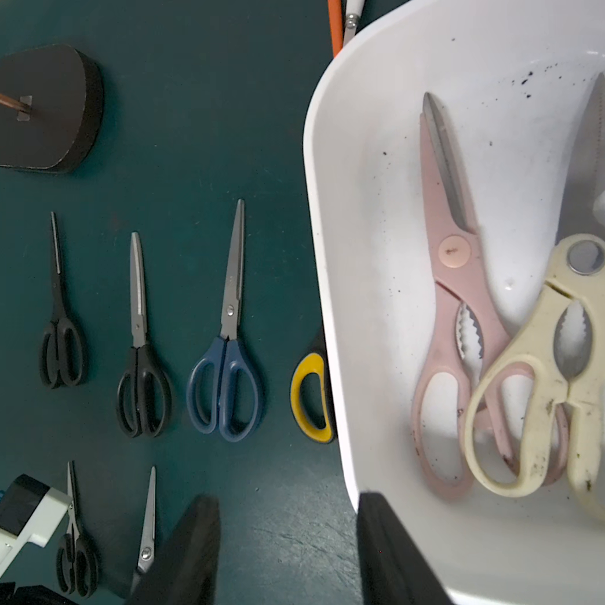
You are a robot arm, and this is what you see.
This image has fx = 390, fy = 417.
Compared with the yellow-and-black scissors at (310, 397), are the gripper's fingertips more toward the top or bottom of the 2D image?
The gripper's fingertips are nearer the bottom of the 2D image than the yellow-and-black scissors at (310, 397).
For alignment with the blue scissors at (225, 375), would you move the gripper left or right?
Left!
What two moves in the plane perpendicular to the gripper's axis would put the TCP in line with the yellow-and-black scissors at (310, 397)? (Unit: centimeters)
It's 2.1 cm to the right and 8.7 cm down in the gripper's frame.
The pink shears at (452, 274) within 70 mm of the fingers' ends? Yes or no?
No
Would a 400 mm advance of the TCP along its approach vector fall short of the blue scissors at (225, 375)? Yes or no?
No
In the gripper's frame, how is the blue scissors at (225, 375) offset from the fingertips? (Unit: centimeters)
In the end effector's own frame, reaching the blue scissors at (225, 375) takes a move of 4.1 cm to the left, 9.0 cm down and 17.8 cm forward.
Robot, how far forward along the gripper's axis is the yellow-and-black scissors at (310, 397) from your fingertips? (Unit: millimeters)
The yellow-and-black scissors at (310, 397) is 152 mm ahead.
